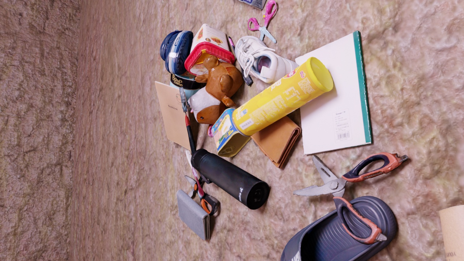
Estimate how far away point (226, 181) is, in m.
0.792
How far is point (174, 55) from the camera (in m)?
0.957
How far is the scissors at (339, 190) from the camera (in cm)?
56.0
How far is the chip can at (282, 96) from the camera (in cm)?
67.1
